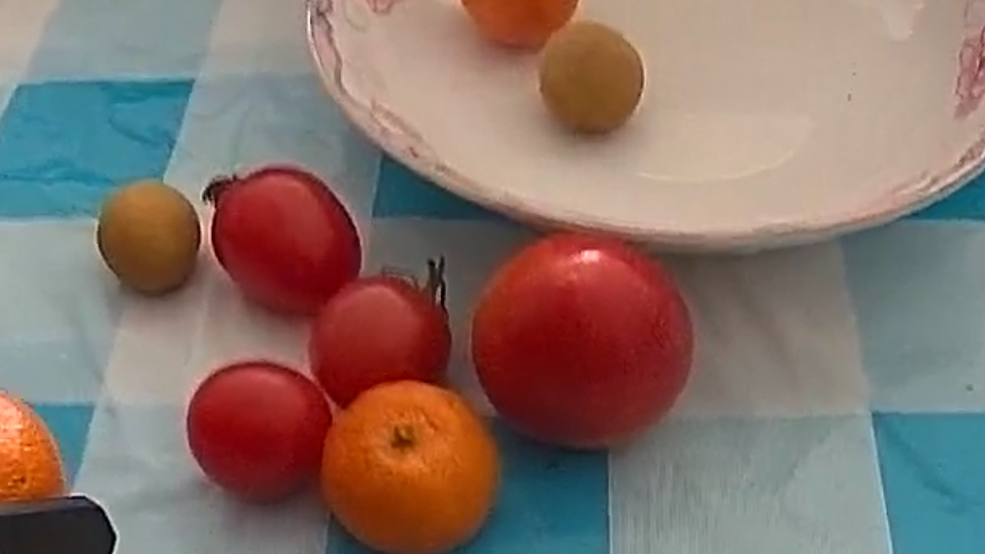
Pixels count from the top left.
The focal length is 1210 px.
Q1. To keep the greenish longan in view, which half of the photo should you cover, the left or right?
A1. right

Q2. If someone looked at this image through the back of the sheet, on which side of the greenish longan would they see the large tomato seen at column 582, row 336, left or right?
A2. left

